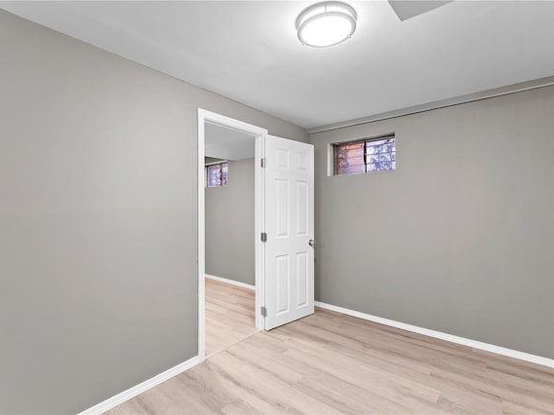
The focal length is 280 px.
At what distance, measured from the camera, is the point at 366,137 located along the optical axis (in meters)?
3.54

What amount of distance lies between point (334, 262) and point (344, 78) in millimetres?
2297

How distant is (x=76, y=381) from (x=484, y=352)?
3.36m

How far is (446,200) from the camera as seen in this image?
2.96 m

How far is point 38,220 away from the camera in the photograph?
1.68 meters

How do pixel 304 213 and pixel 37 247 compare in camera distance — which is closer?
pixel 37 247

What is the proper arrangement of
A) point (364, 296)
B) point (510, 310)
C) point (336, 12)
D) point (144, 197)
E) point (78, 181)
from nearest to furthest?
point (336, 12) < point (78, 181) < point (144, 197) < point (510, 310) < point (364, 296)

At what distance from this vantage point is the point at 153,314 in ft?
7.26

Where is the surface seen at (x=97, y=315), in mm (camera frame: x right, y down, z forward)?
(-1209, 725, 1907)

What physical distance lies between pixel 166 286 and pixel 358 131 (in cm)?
281

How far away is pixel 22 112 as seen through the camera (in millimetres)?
1630

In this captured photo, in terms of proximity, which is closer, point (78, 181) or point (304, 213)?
point (78, 181)

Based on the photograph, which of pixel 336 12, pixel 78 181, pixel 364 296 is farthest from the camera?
pixel 364 296

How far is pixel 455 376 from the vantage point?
228cm

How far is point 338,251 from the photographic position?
374cm

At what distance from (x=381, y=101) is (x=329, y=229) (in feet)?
5.58

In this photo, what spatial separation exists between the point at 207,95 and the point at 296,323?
2665 mm

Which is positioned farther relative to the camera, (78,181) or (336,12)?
(78,181)

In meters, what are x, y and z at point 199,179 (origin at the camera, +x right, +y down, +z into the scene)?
(-0.70, -0.25, 2.55)

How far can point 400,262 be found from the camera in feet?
10.6

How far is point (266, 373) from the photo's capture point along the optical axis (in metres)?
2.31

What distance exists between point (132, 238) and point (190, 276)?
0.62 m

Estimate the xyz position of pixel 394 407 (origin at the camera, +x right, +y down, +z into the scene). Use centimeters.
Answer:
(79, 135, 191)
